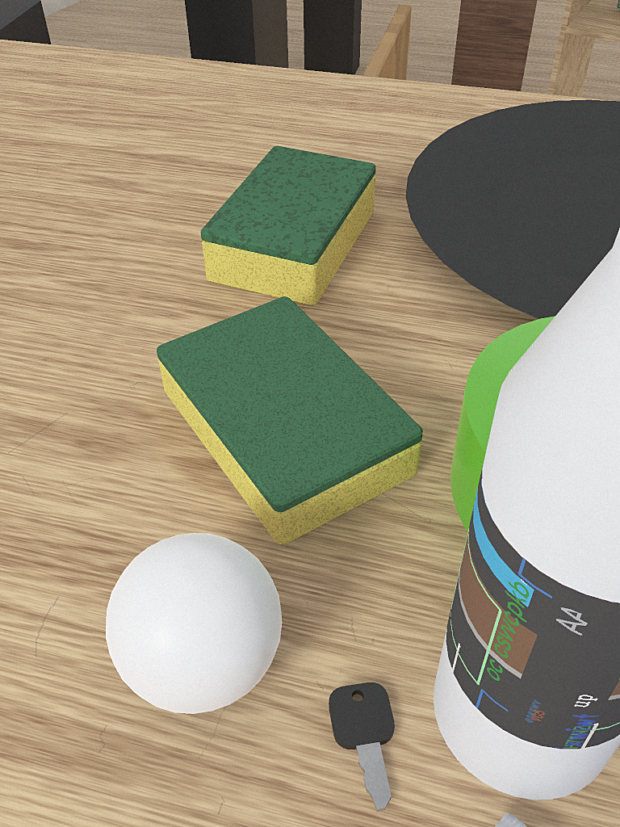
How far is it from the key located at <365, 732> over to the sponge located at <290, 224> in cm? Roughly is fine.
About 26 cm
How far from the camera would you say the key located at <365, 732> is in cm? Roughly is fine.
About 26 cm
Depth of the sponge located at <290, 224> from the viewer in cm? Roughly is fine.
About 42 cm
From the camera, how far is the ball located at <193, 623> in cm? Roughly is fine.
About 23 cm
I'm trying to figure out how much farther back the spot at <423, 280> is than the spot at <571, 451>. Any idea in cm? Roughly is fine.
About 28 cm
What is the depth value of the spot at <613, 375> in cm? Roughly is fine.
About 14 cm
Quick one: depth of the spot at <610, 224> in cm? Roughly is fine.
About 46 cm
